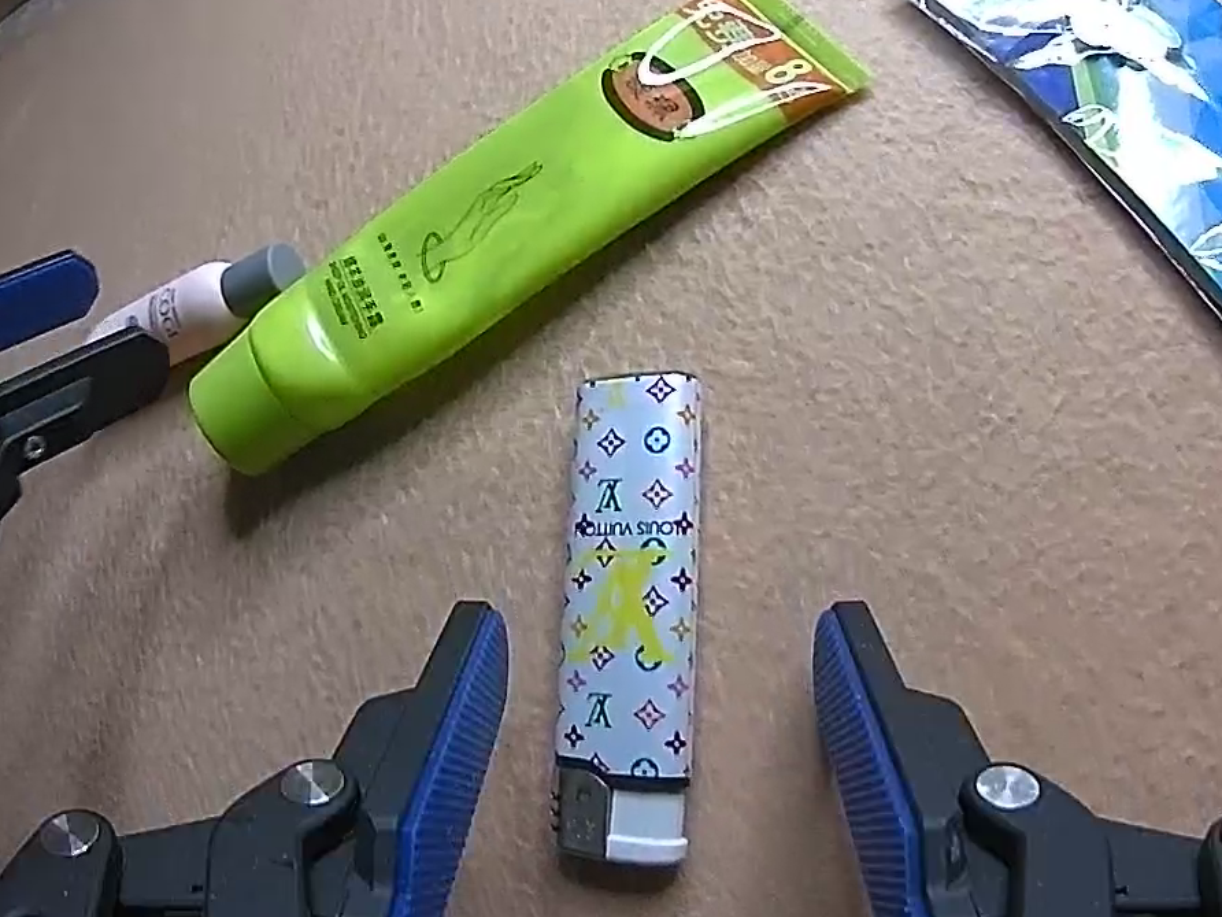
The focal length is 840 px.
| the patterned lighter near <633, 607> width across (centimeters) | 2.1 |
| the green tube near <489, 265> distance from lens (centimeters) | 15.5 |
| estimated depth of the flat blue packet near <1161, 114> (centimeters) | 13.3 |
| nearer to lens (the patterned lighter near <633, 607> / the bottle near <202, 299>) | patterned lighter |
